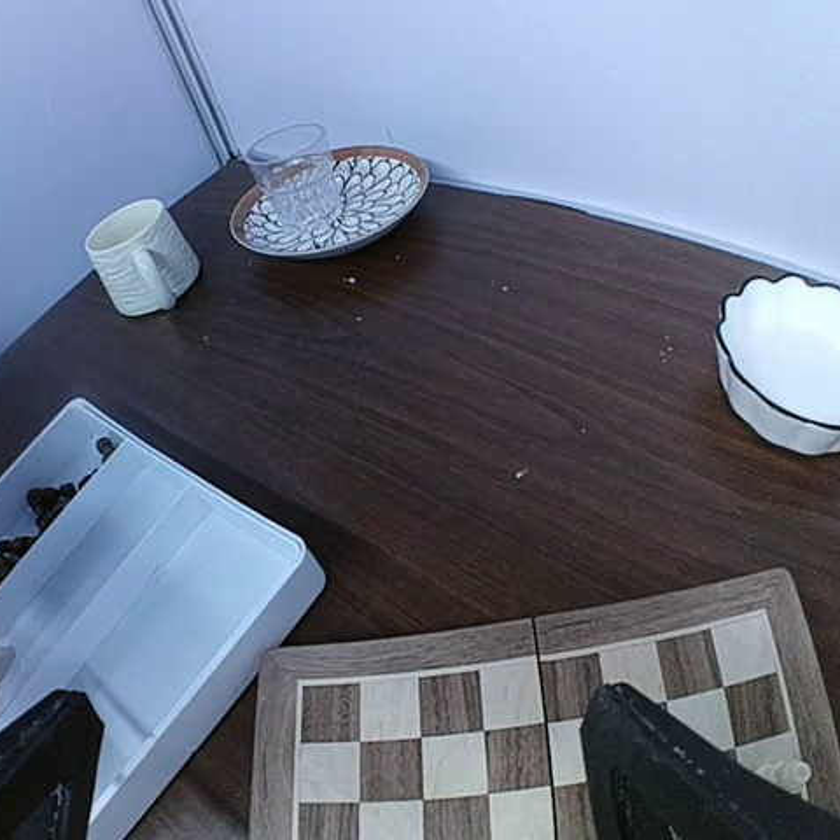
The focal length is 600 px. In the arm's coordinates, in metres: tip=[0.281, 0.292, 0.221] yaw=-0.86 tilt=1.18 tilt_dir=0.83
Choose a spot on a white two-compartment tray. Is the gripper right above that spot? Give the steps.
White two-compartment tray: at (146, 604)
Going straight down, the gripper lands at: (456, 806)
Gap right in the image ≈ -0.188 m
Gap up in the image ≈ 0.134 m
Image right, in the arm's axes = (cos(yaw), sin(yaw)) = (cos(-0.86), sin(-0.86)) = (0.652, -0.758)
Image up, in the arm's axes = (-sin(yaw), cos(yaw)) = (0.758, 0.652)
Move = gap right × image right + gap up × image up = -0.188 × (0.652, -0.758) + 0.134 × (0.758, 0.652) = (-0.021, 0.230) m
Target = tip + move = (0.281, 0.292) + (-0.021, 0.230) = (0.260, 0.522) m
Length of the move = √((-0.021)² + 0.230²) = 0.231 m
Lined up (within 0.02 m)? 0.231 ≥ 0.02, so no
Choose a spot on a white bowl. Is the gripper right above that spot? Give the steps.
White bowl: at (800, 354)
Going straight down, the gripper lands at: (456, 806)
Gap right in the image ≈ 0.285 m
Gap up in the image ≈ 0.230 m
Image right, in the arm's axes = (cos(yaw), sin(yaw)) = (cos(-0.86), sin(-0.86)) = (0.652, -0.758)
Image up, in the arm's axes = (-sin(yaw), cos(yaw)) = (0.758, 0.652)
Move = gap right × image right + gap up × image up = 0.285 × (0.652, -0.758) + 0.230 × (0.758, 0.652) = (0.360, -0.066) m
Target = tip + move = (0.281, 0.292) + (0.360, -0.066) = (0.641, 0.226) m
Length of the move = √(0.360² + (-0.066)²) = 0.366 m
Lined up (within 0.02 m)? 0.366 ≥ 0.02, so no
